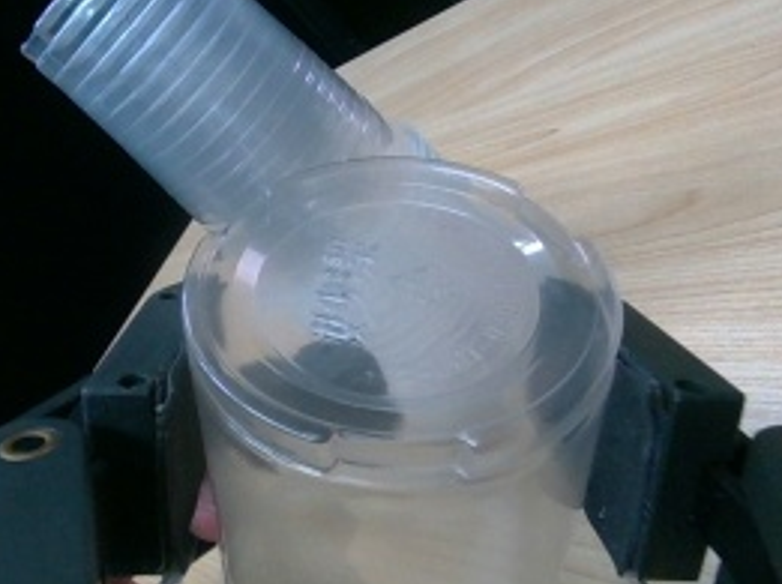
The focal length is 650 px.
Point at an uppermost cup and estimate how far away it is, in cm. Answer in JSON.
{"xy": [166, 52], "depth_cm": 15.2}
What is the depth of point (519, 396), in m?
0.072
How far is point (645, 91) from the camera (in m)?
0.280
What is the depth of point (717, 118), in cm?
24.1
